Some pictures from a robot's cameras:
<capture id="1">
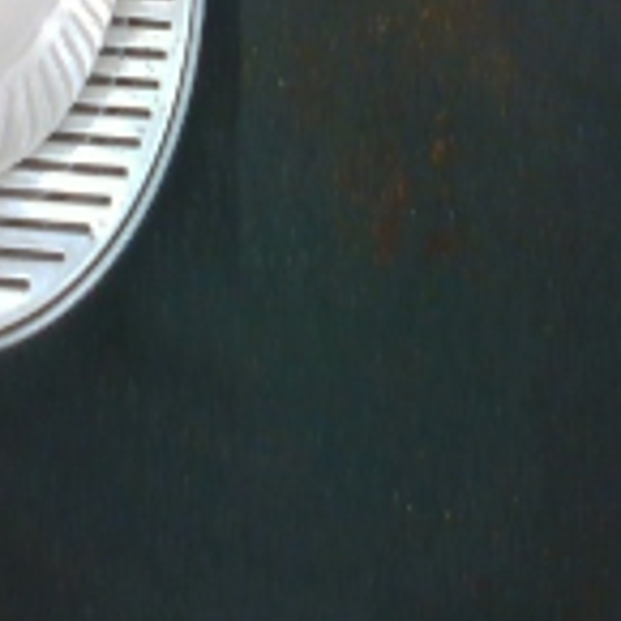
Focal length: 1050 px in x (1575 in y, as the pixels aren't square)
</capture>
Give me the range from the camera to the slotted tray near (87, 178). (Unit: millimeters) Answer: 297mm.
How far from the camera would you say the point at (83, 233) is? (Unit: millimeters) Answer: 297mm.
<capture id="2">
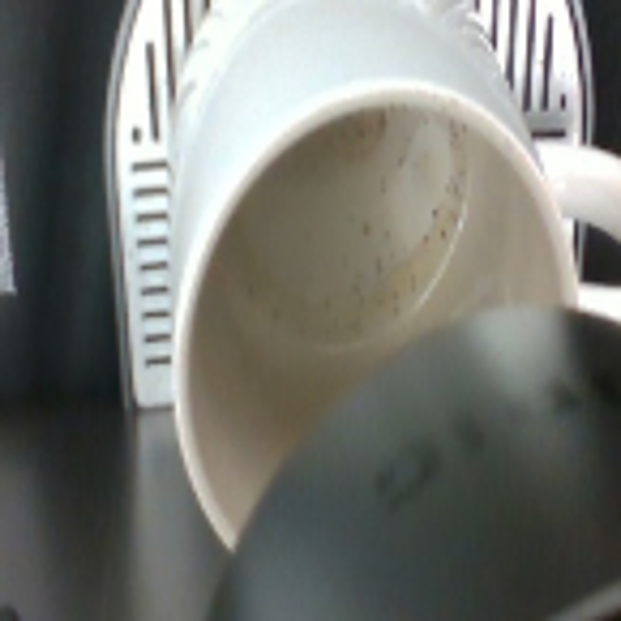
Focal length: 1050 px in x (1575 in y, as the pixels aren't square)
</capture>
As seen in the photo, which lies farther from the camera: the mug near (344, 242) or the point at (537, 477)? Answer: The mug near (344, 242).
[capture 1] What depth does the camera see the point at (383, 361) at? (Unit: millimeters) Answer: 320mm.
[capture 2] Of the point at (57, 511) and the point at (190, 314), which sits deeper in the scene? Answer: The point at (57, 511).
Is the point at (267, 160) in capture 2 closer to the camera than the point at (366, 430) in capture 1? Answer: Yes.
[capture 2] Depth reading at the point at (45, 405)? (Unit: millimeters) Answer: 352mm.
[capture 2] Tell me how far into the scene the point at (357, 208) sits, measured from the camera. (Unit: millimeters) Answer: 320mm.
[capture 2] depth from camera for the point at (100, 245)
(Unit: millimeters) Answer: 346mm.
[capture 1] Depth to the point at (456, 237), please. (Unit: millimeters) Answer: 320mm.
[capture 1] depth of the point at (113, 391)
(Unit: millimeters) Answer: 319mm.
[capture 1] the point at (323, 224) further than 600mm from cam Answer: No.
